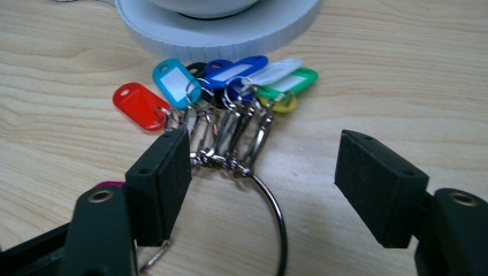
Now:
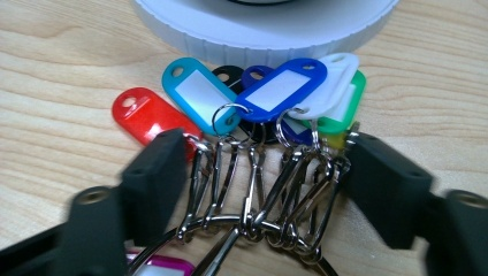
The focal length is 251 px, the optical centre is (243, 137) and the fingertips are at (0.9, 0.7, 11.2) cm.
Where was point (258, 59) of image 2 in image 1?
[213, 53]
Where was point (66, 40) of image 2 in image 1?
[82, 58]
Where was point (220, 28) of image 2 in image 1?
[184, 36]
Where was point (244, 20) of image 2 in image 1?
[201, 29]
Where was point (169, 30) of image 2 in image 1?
[151, 42]
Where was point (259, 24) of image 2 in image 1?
[211, 31]
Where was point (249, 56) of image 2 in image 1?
[206, 52]
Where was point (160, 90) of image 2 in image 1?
[147, 83]
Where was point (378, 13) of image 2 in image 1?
[297, 15]
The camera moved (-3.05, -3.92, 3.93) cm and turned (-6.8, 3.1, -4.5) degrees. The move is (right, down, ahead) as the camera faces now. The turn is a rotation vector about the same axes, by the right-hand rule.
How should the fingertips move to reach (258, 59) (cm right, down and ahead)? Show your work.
In image 1: (213, 53)
Lens distortion: small
With the camera's turn undone = (213, 53) rotated by (6.8, -3.1, 4.5) degrees = (206, 15)
Disparity in x = 206 - 258 = -52 px
Pixels from centre = 206 - 243 = -37 px
Depth = (focal length * move right - pixels from centre * move ahead) / disparity = (251 * (-3.05) - (-37) * 3.93) / (-52) = (-765.55 - (-145.41)) / (-52) = -620.14 / (-52) = 11.9 cm
Right of the camera = (x - centre x) * depth / focal length = (258 - 243) * 11.9 / 251 = 0.7 cm
Down from the camera = (y - centre y) * depth / focal length = (59 - 137) * 11.9 / 251 = -3.7 cm
Offset = (right, down, depth) - fingertips = (0.7, -3.7, 11.9) - (0.9, 0.7, 11.2) = (-0.2, -4.4, 0.7) cm
Between the fingers? no
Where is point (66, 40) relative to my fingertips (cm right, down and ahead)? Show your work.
In image 1: (82, 58)
Lens distortion: small
With the camera's turn undone = (82, 58) rotated by (6.8, -3.1, 4.5) degrees = (62, 6)
Disparity in y = 6 - 40 = -34 px
Pixels from centre = 6 - 137 = -131 px
Depth = (focal length * move down - pixels from centre * move ahead) / disparity = (251 * (-3.92) - (-131) * 3.93) / (-34) = (-983.92 - (-514.83)) / (-34) = -469.09 / (-34) = 13.8 cm
Right of the camera ≈ -9.9 cm
Down from the camera ≈ -5.4 cm
Offset = (right, down, depth) - fingertips = (-9.9, -5.4, 13.8) - (0.9, 0.7, 11.2) = (-10.8, -6.1, 2.6) cm
Between the fingers? no
